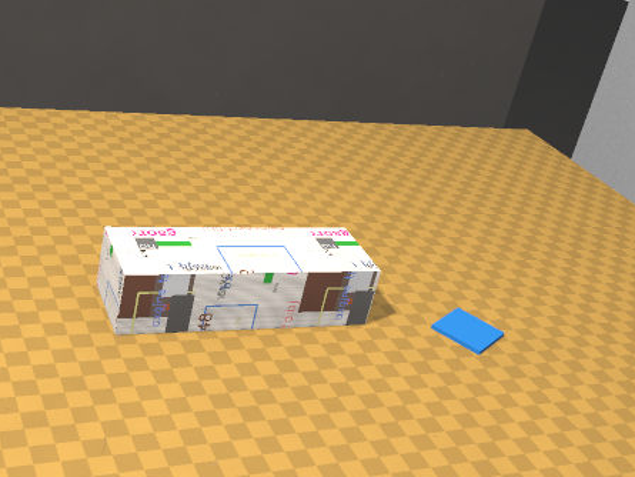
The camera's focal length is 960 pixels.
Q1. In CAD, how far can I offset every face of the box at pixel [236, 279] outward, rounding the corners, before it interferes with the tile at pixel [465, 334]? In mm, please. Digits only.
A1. 59

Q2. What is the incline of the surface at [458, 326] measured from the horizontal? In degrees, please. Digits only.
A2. 0

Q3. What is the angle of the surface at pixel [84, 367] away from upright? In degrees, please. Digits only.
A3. 90

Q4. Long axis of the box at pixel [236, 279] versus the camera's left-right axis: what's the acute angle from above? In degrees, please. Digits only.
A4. 23

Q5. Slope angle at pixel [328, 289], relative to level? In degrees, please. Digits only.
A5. 90

